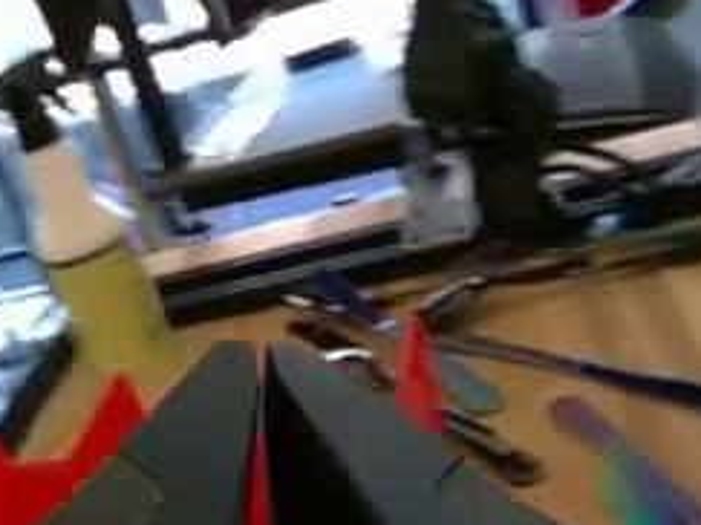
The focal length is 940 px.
Relative to the camera, the spot at x=168, y=200 sits at a depth of 1.28m.
Relative to the camera, the spot at x=356, y=93 sits at a depth of 1.37m.
Relative to the camera, the spot at x=312, y=113 sits at a depth of 1.35m.
